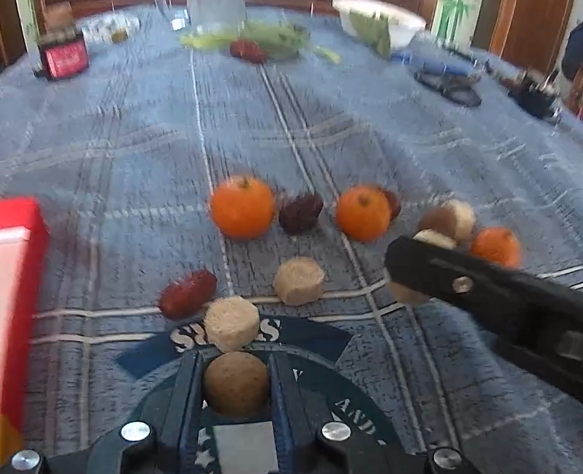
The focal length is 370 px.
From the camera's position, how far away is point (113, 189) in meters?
0.220

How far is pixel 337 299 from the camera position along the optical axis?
18.5cm

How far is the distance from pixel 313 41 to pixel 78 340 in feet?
1.624

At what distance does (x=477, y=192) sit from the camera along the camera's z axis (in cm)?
27.3

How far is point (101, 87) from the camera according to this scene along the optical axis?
12.94 inches

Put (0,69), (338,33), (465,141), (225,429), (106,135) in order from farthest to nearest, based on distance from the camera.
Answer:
(0,69), (338,33), (465,141), (106,135), (225,429)

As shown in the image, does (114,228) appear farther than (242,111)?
No

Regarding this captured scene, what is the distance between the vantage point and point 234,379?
0.346 ft

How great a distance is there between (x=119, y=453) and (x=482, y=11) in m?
1.357

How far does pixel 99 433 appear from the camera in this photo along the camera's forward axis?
0.389 ft

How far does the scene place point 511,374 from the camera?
16.1 cm

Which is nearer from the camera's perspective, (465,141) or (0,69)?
(465,141)

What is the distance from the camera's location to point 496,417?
14.0 cm

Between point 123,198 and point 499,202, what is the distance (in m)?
0.278

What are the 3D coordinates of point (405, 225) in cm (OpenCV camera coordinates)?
(7.3, -0.8, 23.1)

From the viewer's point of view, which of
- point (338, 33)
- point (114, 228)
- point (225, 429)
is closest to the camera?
point (225, 429)

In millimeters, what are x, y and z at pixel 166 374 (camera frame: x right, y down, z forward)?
(-53, 59, 144)

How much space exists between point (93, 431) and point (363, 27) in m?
0.557

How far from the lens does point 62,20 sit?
0.306 m

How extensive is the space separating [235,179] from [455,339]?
0.464ft

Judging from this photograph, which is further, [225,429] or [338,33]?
[338,33]

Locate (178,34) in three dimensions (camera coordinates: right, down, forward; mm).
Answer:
(-151, -298, 462)

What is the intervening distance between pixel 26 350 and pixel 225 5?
18.04 inches
